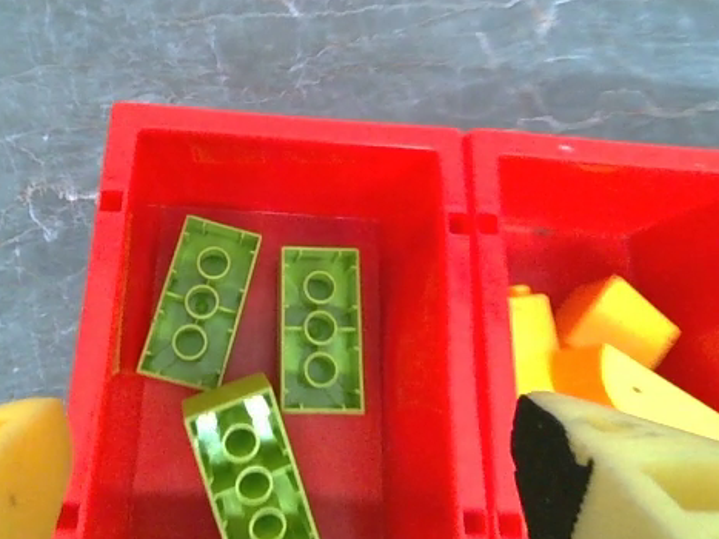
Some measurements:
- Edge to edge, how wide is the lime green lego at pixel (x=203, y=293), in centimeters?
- Approx. 3.1 cm.
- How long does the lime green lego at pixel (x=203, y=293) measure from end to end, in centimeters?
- Approx. 6.2 cm.
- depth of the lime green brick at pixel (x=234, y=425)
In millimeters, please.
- Approx. 207 mm.
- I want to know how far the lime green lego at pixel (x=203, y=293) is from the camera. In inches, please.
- Approx. 9.3 in.
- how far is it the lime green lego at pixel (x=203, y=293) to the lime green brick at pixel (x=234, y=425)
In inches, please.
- Approx. 2.1 in.
